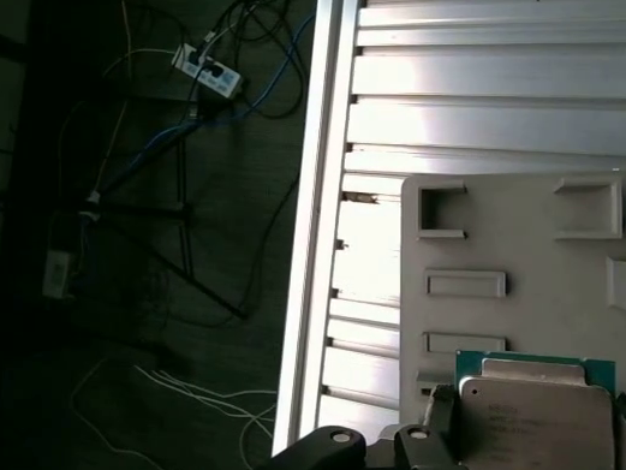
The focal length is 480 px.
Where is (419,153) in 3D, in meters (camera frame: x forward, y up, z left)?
(0.360, 0.062, -0.081)

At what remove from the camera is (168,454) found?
4.155 feet

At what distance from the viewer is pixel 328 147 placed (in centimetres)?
37.7

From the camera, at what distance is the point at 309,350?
1.250ft

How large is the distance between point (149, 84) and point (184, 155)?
228mm

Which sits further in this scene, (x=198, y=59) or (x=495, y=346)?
(x=198, y=59)

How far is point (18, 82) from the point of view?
4.677 ft

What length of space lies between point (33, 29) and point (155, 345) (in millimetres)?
1041

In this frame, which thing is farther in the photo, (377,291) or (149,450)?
(149,450)

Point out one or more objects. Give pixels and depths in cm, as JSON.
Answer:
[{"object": "small square silvery-topped cpu", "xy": [534, 439], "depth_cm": 14.3}]

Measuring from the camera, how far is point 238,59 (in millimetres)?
1243

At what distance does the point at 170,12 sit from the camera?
51.55 inches

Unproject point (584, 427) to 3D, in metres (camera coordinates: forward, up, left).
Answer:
(0.141, -0.058, -0.081)

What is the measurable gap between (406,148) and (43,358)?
1466 millimetres

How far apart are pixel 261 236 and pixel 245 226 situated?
0.169ft

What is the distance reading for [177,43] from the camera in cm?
129.2

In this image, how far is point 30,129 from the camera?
1.478 metres
